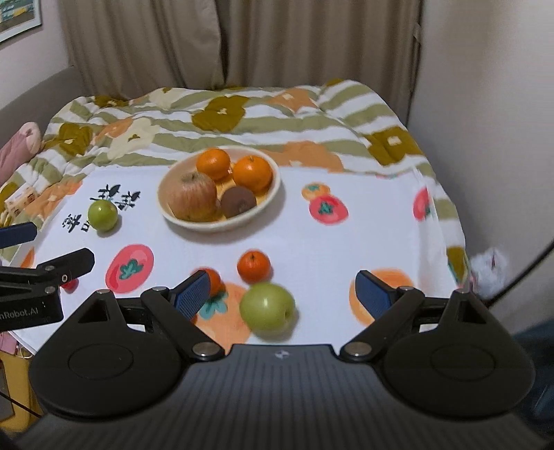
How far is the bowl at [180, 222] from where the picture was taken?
32.3 cm
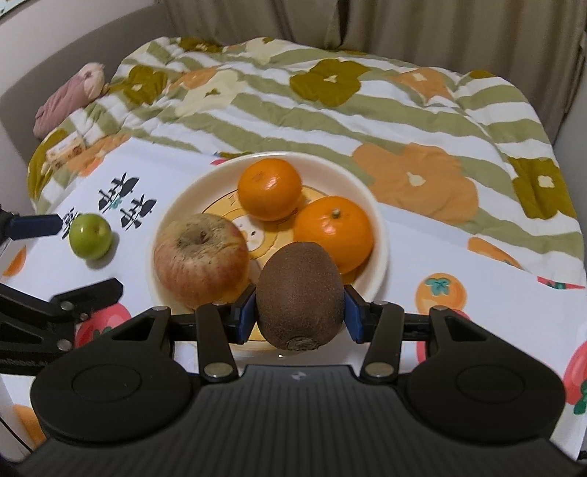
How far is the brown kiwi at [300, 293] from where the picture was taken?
11.7 cm
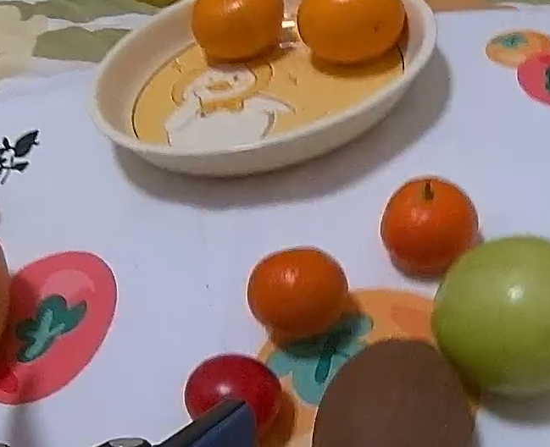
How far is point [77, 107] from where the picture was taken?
41.3 cm
